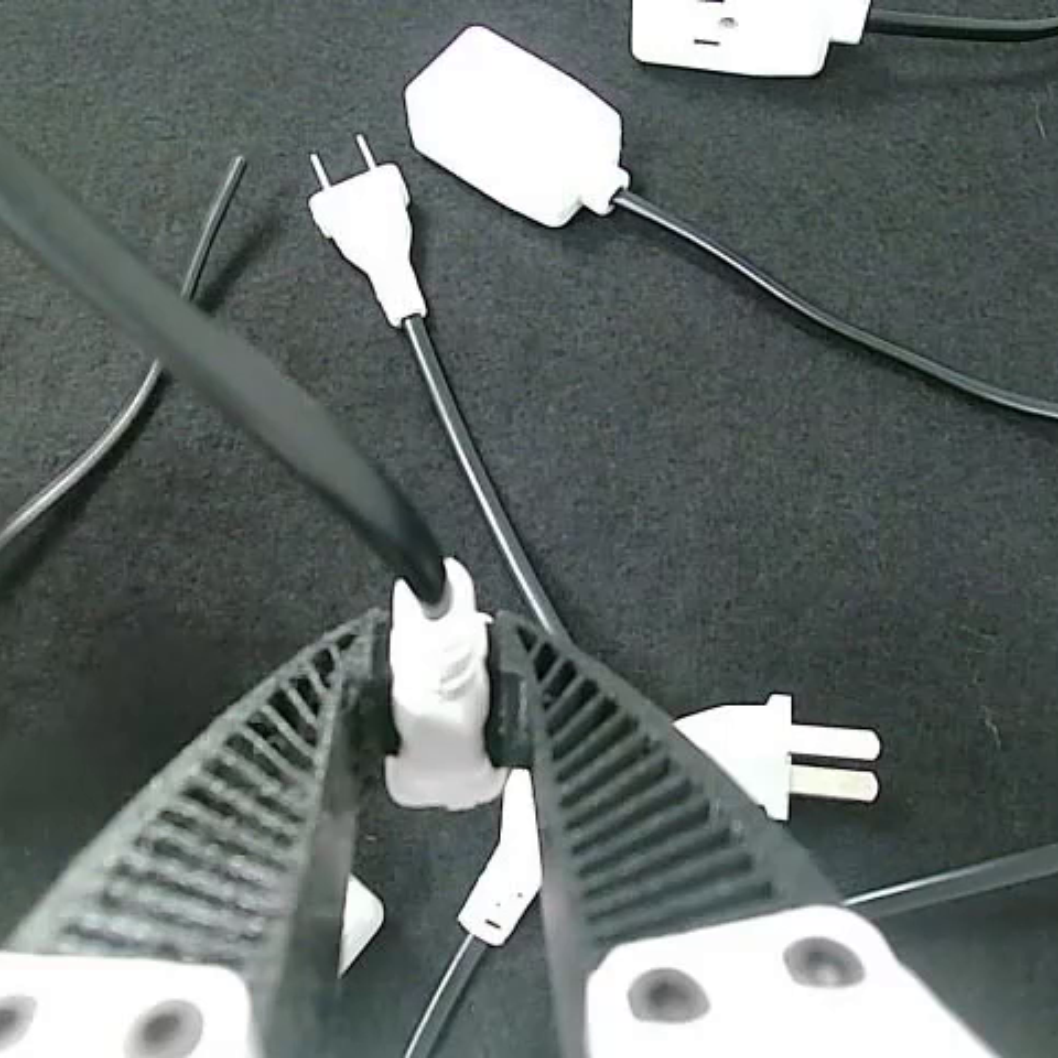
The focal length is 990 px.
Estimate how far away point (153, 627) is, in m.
0.224
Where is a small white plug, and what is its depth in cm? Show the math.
Pixel: (362, 210)
Edges: (338, 248), (409, 217)
Size in pixels = sqrt((409 - 338)**2 + (248 - 217)**2) = 77 px
Physical size ~ 2.0 cm
Distance from the camera = focal length * physical size / size in pixels = 990 * 2.0 / 77 = 25.7 cm
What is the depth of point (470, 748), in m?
0.127
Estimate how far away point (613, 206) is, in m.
0.251
